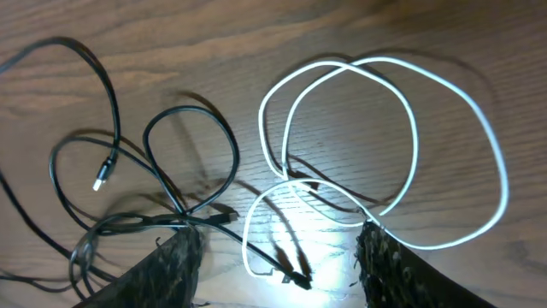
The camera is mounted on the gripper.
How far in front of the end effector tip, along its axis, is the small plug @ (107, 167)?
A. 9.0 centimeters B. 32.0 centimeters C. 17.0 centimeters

C

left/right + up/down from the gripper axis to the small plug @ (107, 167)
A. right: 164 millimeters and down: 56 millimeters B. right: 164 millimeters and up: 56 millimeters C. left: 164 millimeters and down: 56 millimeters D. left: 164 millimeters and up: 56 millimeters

C

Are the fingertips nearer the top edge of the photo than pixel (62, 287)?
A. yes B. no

A

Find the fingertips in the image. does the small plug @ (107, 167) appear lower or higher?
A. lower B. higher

B

